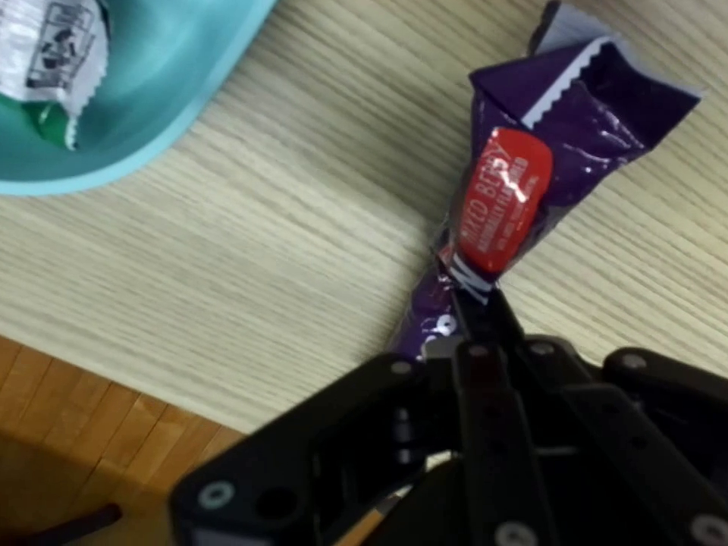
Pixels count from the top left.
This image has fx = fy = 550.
**Question:** How far into the scene is the purple snack bar at 506,205, counting from the camera?
**Answer:** approximately 5.3 inches

**Question:** i need the depth for pixel 488,141
**Answer:** approximately 5.1 inches

**Question:** From the camera's point of view, which is nearer: pixel 80,204 or pixel 126,170?
**Answer:** pixel 126,170

